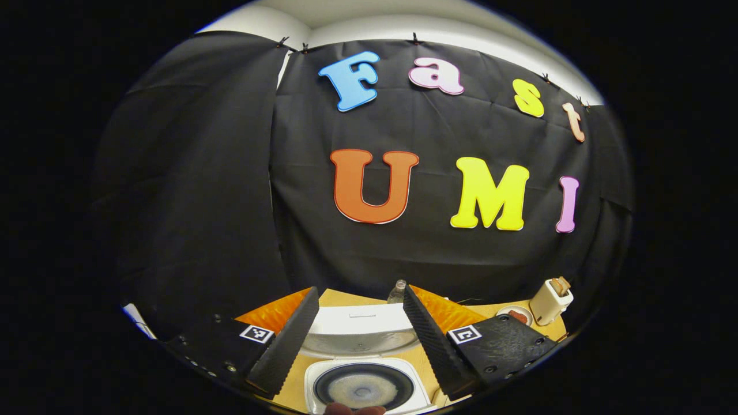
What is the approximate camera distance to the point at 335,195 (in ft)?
2.353

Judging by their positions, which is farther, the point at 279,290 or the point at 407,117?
the point at 279,290

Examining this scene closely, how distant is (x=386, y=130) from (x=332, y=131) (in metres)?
0.214

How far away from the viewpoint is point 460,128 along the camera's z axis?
577 millimetres

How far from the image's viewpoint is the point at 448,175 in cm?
62.6

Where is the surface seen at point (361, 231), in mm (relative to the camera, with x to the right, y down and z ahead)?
(-25, 97, 729)

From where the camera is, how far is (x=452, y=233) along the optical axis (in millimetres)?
660

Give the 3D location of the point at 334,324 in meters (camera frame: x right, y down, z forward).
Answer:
(-0.036, 0.136, 0.157)

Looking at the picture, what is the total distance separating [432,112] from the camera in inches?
22.92

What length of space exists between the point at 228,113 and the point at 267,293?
0.881 m

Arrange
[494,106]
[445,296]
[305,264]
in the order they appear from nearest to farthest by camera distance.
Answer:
1. [494,106]
2. [445,296]
3. [305,264]

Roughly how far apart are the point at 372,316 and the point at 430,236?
1.835 ft

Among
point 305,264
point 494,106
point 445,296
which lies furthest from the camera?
point 305,264

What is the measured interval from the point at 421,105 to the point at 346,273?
84.2 cm

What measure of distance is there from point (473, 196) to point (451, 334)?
0.677 m

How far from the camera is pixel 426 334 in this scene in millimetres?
84

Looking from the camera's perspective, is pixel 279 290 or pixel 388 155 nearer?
pixel 388 155

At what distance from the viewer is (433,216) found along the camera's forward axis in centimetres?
66.4

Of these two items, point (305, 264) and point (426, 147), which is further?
point (305, 264)

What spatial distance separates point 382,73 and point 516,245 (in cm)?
100.8

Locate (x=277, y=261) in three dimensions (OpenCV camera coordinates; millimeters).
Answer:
(-411, 262, 738)

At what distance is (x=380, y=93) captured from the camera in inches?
23.45

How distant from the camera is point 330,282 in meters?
0.791
